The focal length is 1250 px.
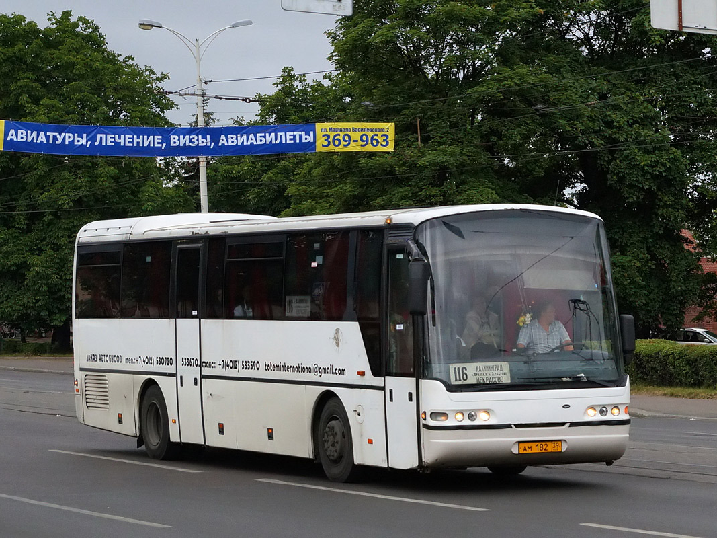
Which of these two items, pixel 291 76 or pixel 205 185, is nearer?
pixel 205 185

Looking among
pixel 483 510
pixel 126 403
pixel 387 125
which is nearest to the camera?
pixel 483 510

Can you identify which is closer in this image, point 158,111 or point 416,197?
point 416,197

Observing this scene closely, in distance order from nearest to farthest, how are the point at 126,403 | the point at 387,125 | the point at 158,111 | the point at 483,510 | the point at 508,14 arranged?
the point at 483,510 → the point at 126,403 → the point at 387,125 → the point at 508,14 → the point at 158,111

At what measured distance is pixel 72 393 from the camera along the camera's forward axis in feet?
108

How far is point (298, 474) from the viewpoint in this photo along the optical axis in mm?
14829

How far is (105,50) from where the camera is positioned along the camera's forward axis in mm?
60885

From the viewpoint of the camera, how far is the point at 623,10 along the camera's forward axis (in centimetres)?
4196

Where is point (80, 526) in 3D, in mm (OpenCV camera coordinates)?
(-2347, 2174, 10533)

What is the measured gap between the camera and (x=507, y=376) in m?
12.2

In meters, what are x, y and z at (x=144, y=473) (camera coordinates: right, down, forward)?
(-2.60, 2.49, 15.19)

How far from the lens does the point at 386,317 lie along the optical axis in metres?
12.9

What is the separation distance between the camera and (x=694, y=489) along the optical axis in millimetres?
12349

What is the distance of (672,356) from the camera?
2993 centimetres

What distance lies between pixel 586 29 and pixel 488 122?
231 inches

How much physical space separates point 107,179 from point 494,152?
20888 mm

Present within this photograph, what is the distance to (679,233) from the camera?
41898mm

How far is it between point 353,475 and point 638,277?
28131 millimetres

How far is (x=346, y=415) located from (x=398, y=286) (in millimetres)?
1565

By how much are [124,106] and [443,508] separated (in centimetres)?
4889

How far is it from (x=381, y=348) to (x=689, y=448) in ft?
19.9

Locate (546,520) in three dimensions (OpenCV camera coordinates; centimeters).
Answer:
(155, 208, 1030)

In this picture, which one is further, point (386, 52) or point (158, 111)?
point (158, 111)
